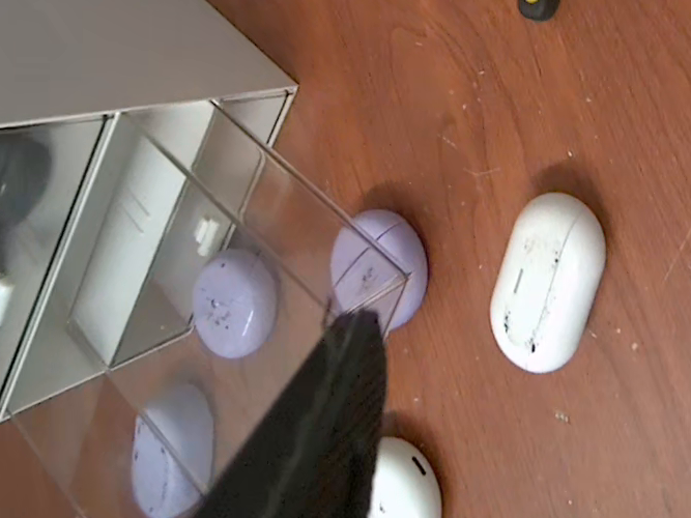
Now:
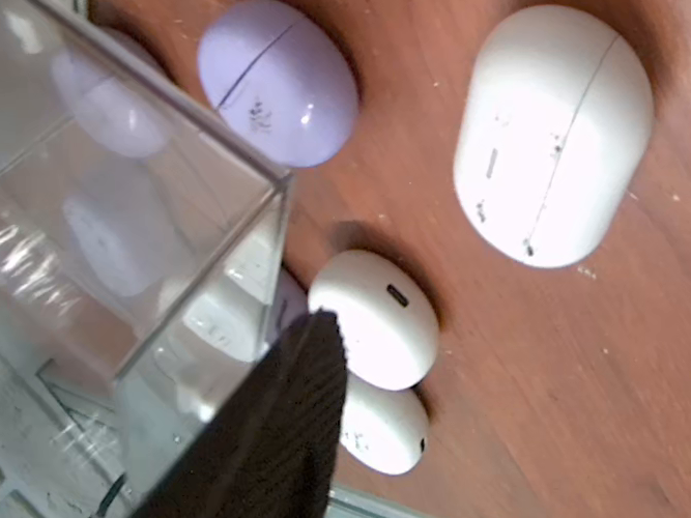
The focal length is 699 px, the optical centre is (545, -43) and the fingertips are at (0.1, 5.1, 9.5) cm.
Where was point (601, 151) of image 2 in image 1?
[577, 264]
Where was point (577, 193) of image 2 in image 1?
[563, 294]
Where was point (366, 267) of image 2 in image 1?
[397, 442]
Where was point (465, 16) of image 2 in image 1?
[505, 213]
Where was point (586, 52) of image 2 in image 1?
[573, 211]
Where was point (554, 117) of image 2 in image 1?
[555, 240]
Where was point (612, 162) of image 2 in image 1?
[584, 279]
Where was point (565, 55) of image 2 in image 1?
[561, 212]
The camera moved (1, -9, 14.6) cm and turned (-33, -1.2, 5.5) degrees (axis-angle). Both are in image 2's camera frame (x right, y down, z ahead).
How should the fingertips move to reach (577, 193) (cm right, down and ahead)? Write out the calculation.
Match in image 1: (563, 294)
Lens distortion: small
Without the rotation = (563, 294) rotated by (33, 1.2, -5.5) degrees = (586, -135)
Shift in y = -135 − 193 = -328 px
Pixels from centre = -135 − (-43) = -92 px
Depth = (focal length × move down − pixels from centre × move ahead) / shift = (699 × (-9) − (-92) × 14.6) / (-328) = (-6291 − (-1343.2)) / (-328) = -4947.8 / (-328) = 15.1 cm
Right of the camera ≈ 0.7 cm
Down from the camera ≈ 4.8 cm
From the fingertips = (right, down, depth) − fingertips = (0.7, 4.8, 15.1) − (0.1, 5.1, 9.5) = (0.6, -0.3, 5.6) cm
Would the fingertips close on that exact spot? no
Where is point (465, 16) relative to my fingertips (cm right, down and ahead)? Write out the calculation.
Match in image 1: (505, 213)
Lens distortion: small, but non-square pixels can throw off triangulation
Estimated depth ≈ 16.7 cm
Right of the camera = (x − centre x) × depth / focal length = (465 − 545) × 16.7 / 699 = -1.9 cm
Down from the camera = (y − centre y) × depth / focal length = (16 − (-43)) × 16.7 / 699 = 1.4 cm
From the fingertips = (right, down, depth) − fingertips = (-1.9, 1.4, 16.7) − (0.1, 5.1, 9.5) = (-2.0, -3.7, 7.2) cm
Would the fingertips close on that exact spot? no
